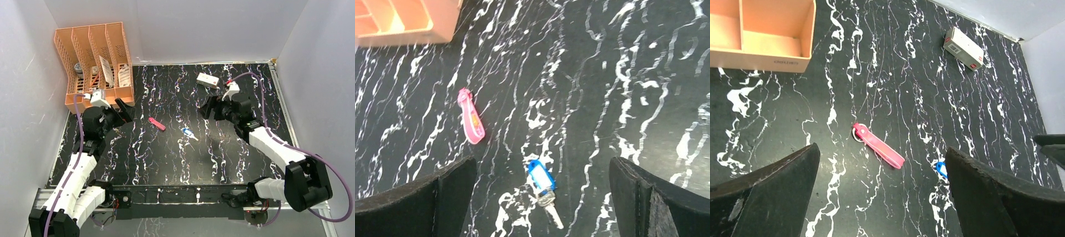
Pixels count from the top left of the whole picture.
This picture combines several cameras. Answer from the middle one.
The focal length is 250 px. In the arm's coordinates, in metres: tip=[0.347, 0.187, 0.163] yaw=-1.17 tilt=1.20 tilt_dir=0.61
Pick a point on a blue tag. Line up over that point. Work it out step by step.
Blue tag: at (543, 179)
Where the gripper would land: (606, 178)
Error right in the picture ≈ -0.078 m
Error up in the picture ≈ 0.004 m
Picture right, in the arm's axes = (cos(yaw), sin(yaw)) = (cos(-1.17), sin(-1.17)) = (0.390, -0.921)
Picture up, in the arm's axes = (-sin(yaw), cos(yaw)) = (0.921, 0.390)
Move = error right * picture right + error up * picture up = -0.078 * (0.390, -0.921) + 0.004 * (0.921, 0.390) = (-0.027, 0.073) m
Goal = tip + move = (0.347, 0.187) + (-0.027, 0.073) = (0.320, 0.260) m
Distance to move = sqrt((-0.027)^2 + 0.073^2) = 0.078 m
Lined up already (within 0.02 m)? 0.078 >= 0.02, so no
